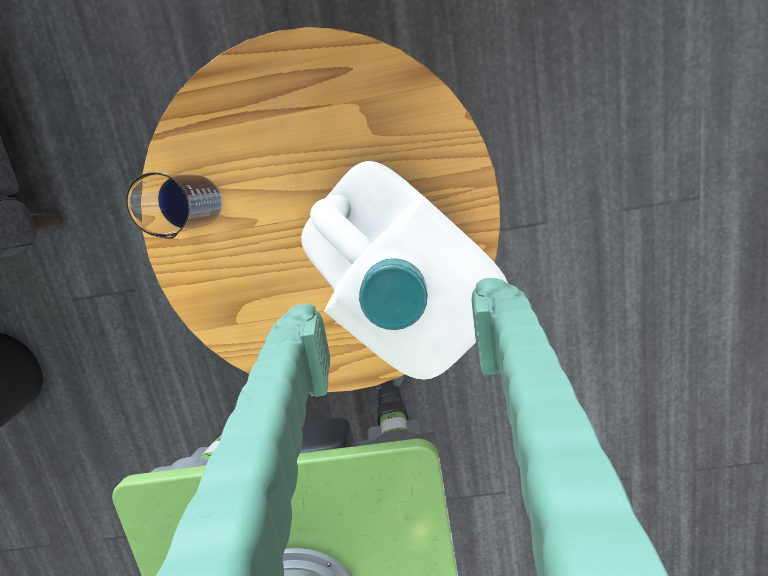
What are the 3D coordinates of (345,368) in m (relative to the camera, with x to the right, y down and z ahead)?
(-0.056, 0.117, 0.613)

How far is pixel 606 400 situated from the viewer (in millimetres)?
1156

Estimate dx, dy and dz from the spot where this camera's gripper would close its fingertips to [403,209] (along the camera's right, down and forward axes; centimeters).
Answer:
(1.0, -9.7, 16.7)

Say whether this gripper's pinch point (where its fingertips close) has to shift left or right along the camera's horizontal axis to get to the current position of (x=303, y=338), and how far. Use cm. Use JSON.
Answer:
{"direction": "left", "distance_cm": 4.6}

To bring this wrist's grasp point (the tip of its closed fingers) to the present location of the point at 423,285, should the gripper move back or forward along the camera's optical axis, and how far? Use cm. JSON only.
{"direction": "forward", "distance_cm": 5.1}

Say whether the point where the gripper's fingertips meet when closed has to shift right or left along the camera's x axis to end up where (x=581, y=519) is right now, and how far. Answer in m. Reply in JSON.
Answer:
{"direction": "right", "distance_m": 0.028}

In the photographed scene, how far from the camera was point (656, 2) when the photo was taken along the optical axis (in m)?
0.92

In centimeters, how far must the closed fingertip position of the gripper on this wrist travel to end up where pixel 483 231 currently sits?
36.0

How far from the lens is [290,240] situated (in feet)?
1.86

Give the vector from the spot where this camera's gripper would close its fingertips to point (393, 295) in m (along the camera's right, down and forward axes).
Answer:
(-0.002, -0.017, 0.053)

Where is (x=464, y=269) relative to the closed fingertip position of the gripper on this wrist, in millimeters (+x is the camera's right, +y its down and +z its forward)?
(54, -37, 97)

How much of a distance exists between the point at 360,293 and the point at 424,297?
0.142 feet

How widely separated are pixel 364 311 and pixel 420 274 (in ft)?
0.15

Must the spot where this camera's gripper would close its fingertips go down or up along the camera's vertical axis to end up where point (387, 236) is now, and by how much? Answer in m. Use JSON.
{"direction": "up", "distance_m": 0.061}

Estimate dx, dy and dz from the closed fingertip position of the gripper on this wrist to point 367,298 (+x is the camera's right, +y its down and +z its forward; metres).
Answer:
(-0.020, -0.015, 0.054)

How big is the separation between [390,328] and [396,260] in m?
0.05

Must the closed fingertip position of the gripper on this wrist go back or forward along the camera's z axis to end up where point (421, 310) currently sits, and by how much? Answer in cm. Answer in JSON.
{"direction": "forward", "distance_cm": 5.5}

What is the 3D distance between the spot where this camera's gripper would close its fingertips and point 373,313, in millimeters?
59

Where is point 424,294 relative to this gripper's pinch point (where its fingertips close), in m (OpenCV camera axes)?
(0.019, -0.018, 0.052)

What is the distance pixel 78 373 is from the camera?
3.913 feet
